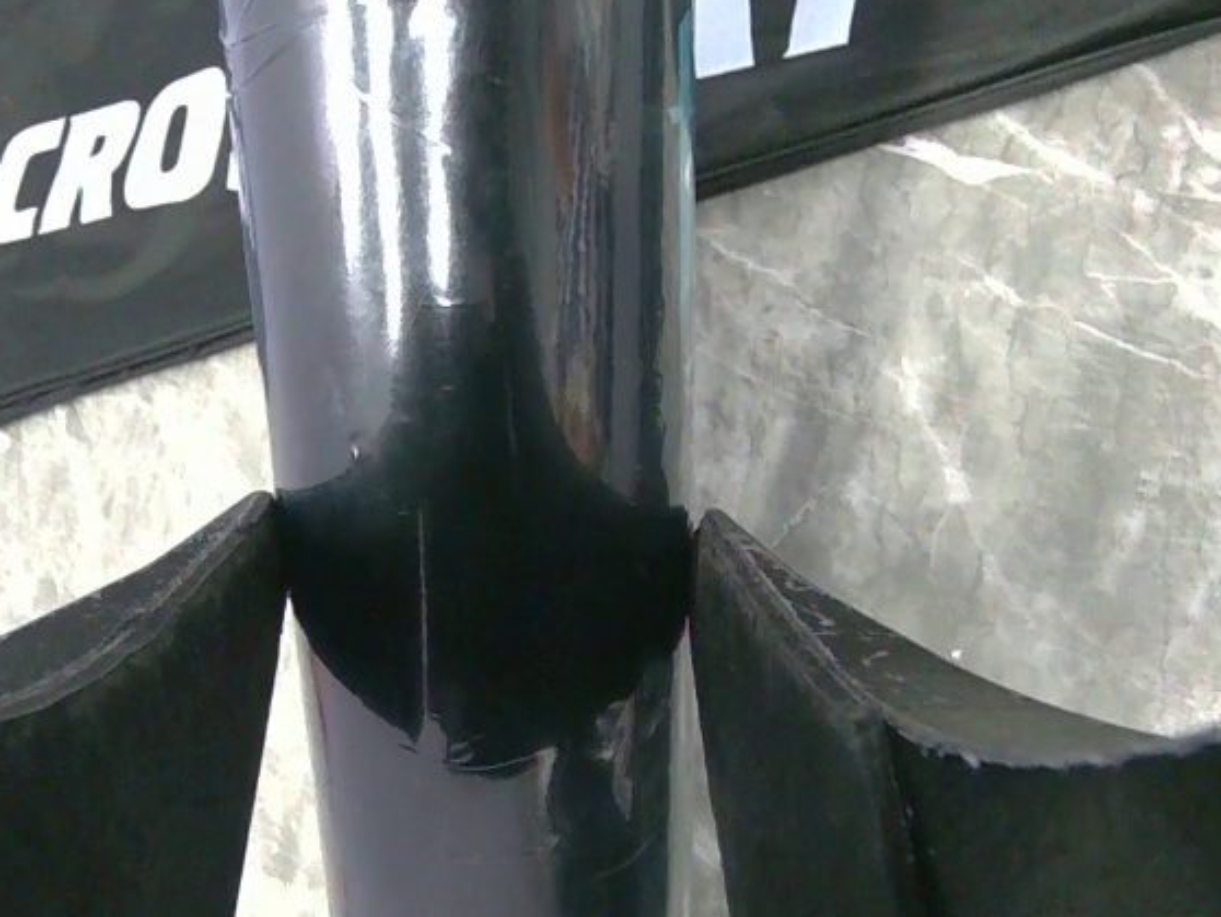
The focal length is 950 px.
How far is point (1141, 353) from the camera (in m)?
0.23
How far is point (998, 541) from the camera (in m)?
0.23
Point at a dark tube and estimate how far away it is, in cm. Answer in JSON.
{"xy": [458, 27], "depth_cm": 10.5}
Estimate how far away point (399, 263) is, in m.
0.11
